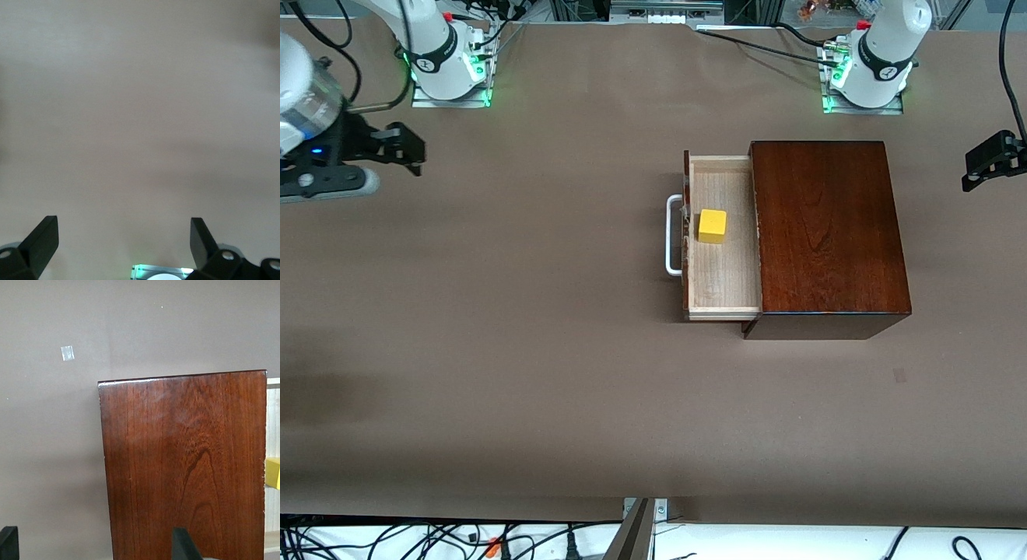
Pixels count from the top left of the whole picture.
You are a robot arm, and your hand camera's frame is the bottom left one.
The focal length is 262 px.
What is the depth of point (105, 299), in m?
0.56
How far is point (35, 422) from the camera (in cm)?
58.7
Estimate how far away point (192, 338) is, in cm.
58.0
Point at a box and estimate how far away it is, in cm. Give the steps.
Location: (184, 473)
Endpoints: (107, 485), (263, 472)
Size in pixels = √((263 - 107)² + (485 - 472)²) = 157 px
Physical size ≈ 25.1 cm
Depth = focal length × physical size / size in pixels = 262 × 25.1 / 157 = 41.9 cm
